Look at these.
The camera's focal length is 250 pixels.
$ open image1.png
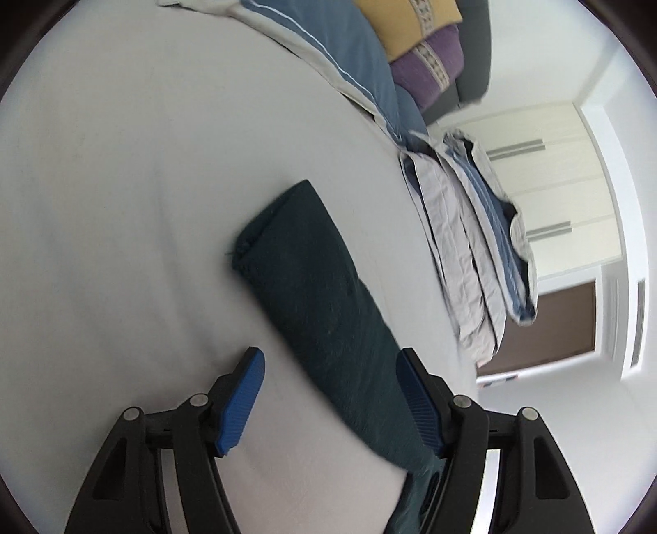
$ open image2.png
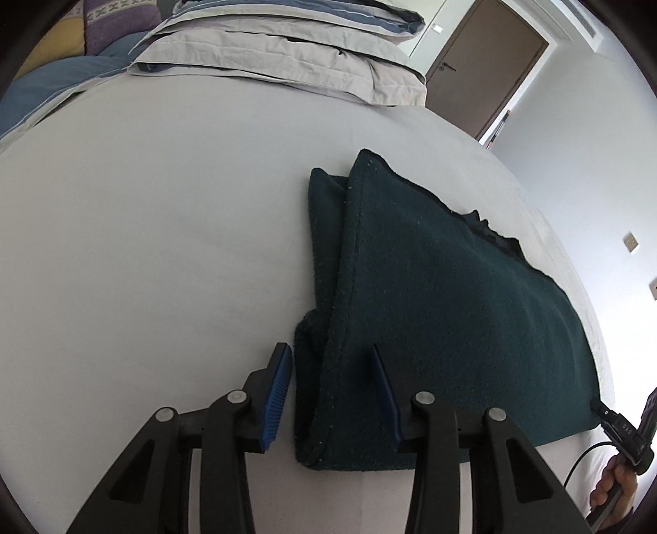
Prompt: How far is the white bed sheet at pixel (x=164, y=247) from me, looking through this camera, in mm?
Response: 124 mm

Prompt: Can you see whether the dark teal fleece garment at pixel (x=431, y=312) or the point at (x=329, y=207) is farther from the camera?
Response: the point at (x=329, y=207)

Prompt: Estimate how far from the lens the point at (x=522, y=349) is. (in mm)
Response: 169 mm

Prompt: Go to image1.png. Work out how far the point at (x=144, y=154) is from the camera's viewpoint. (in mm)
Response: 81 mm

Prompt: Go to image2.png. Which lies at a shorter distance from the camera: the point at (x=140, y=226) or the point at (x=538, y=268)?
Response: the point at (x=140, y=226)

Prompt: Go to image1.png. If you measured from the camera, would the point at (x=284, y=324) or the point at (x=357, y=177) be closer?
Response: the point at (x=284, y=324)

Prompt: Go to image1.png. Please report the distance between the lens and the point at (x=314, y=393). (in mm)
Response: 142 mm

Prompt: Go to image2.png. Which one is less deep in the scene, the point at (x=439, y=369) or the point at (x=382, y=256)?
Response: the point at (x=439, y=369)

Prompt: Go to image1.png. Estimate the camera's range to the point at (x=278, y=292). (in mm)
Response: 128 mm

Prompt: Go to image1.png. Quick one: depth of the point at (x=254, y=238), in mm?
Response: 126 mm

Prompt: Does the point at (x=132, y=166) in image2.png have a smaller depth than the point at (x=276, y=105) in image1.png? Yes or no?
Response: yes

